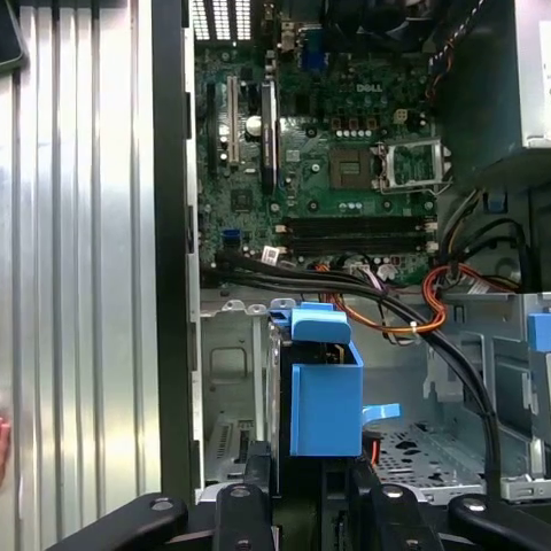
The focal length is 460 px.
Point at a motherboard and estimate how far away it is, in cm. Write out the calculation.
Pixel: (321, 163)
Opposite edges: (319, 52), (319, 262)
Apparent size = 262 - 52 = 210 px
Actual size ≈ 21.0 cm
Depth = focal length × actual size / apparent size = 460 × 21.0 / 210 = 46.0 cm
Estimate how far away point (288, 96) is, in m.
0.459
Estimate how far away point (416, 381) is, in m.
0.474
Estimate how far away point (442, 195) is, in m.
0.477
